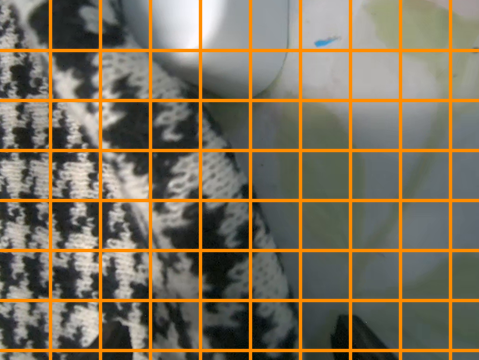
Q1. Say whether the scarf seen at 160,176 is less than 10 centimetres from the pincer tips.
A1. Yep.

